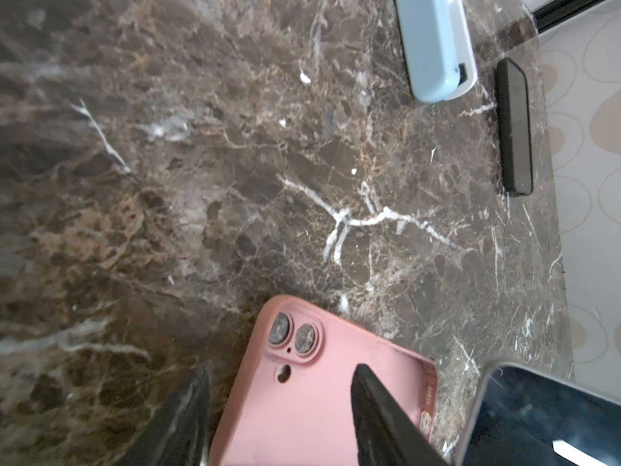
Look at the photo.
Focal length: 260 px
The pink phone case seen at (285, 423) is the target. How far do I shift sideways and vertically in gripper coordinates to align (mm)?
right: 5 millimetres, down: 39 millimetres
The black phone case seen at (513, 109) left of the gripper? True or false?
false
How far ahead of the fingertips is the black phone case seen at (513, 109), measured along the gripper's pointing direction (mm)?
272 millimetres
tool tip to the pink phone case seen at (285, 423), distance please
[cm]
4.1 centimetres
